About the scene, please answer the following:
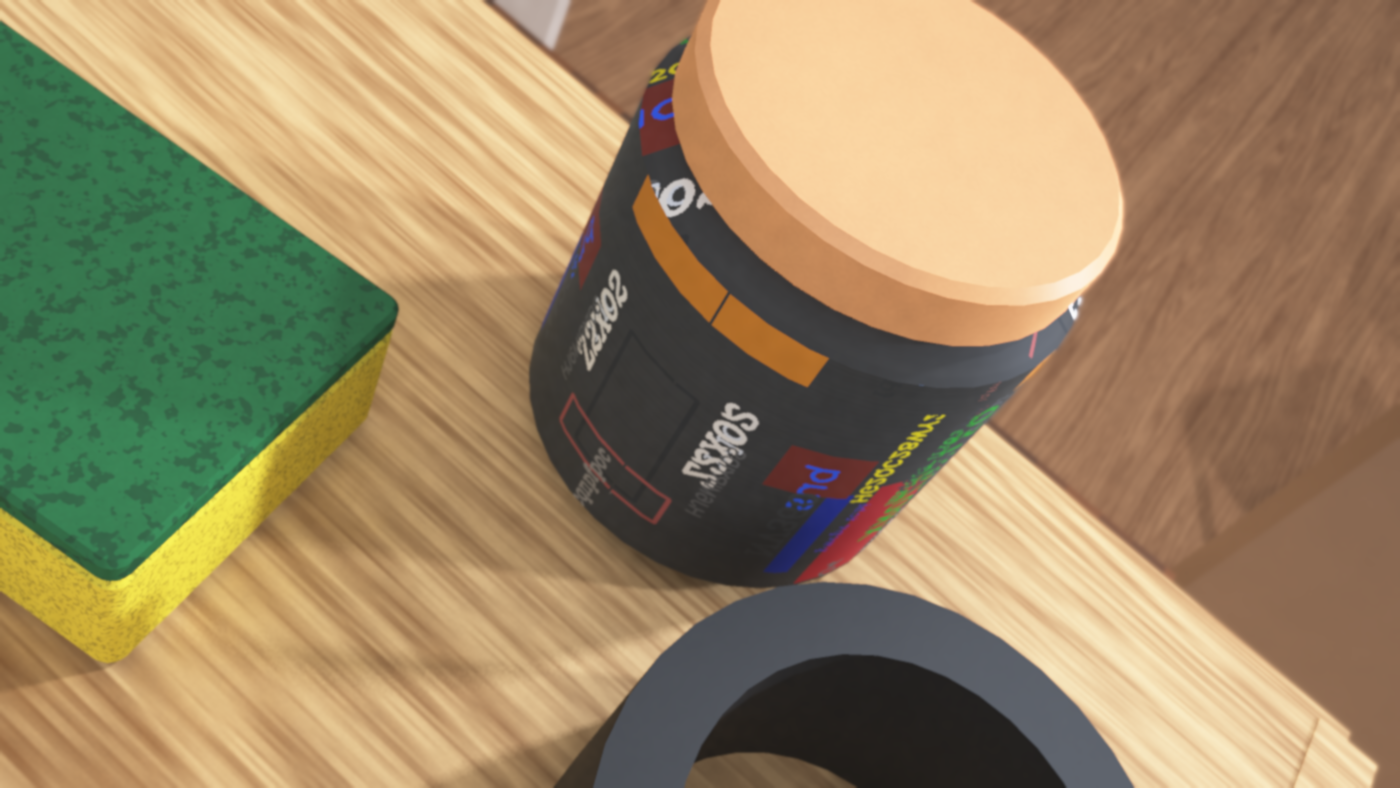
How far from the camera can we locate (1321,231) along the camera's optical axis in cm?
296.3

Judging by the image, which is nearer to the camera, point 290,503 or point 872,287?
point 872,287

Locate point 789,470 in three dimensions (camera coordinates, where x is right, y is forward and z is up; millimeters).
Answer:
(16, 235, -14)

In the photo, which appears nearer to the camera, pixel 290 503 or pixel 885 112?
pixel 885 112

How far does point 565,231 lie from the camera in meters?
0.319

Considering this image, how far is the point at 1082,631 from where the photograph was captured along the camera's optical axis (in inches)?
12.04

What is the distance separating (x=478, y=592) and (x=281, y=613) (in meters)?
0.037

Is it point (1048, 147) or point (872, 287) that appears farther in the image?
point (1048, 147)

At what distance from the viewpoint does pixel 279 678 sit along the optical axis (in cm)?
23.2

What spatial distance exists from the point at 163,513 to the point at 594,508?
89 mm

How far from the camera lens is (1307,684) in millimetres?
1610

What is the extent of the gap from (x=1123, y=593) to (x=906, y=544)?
0.059 meters

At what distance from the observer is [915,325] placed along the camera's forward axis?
0.207 metres

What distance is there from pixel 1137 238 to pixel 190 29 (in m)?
2.596

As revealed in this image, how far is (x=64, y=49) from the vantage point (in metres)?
0.295

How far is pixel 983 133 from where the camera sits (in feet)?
0.745

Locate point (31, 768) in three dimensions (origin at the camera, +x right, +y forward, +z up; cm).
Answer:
(-10.8, 21.0, -6.0)

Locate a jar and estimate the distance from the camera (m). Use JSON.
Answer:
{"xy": [816, 278], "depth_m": 0.205}
